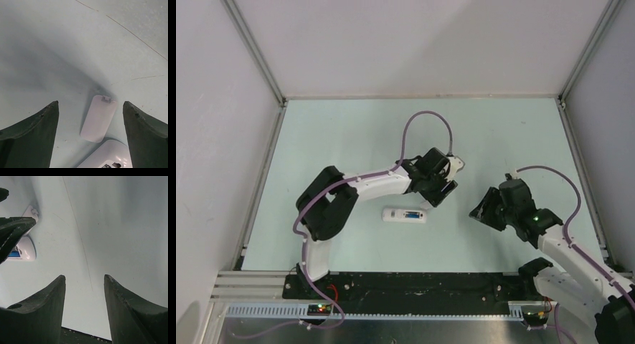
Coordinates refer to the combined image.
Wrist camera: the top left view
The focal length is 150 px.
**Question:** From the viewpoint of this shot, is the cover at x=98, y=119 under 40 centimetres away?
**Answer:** Yes.

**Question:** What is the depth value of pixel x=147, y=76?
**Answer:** 15.6 centimetres.

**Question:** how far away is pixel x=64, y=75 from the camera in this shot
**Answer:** 16.1 centimetres.

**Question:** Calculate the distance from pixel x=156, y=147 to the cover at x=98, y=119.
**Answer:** 10.4 centimetres.

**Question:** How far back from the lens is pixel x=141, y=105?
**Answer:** 16.6 centimetres.

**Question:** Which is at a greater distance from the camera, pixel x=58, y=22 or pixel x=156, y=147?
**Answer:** Pixel x=58, y=22.

